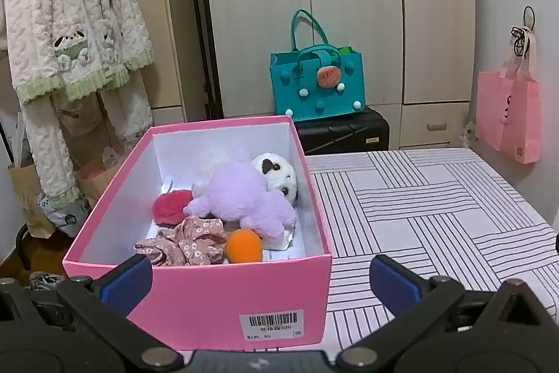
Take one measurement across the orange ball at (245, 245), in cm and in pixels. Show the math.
Actual size ≈ 3.9 cm
Opposite edges: (225, 245), (262, 245)
Size in pixels = 262 - 225 = 37 px
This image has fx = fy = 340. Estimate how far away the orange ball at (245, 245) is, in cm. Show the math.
Depth = focal length × actual size / size in pixels = 340 × 3.9 / 37 = 35.8 cm
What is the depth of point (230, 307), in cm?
24.1
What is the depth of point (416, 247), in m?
0.37
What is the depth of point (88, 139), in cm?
134.9
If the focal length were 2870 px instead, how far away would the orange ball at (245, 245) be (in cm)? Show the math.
Depth = focal length × actual size / size in pixels = 2870 × 3.9 / 37 = 302.5 cm
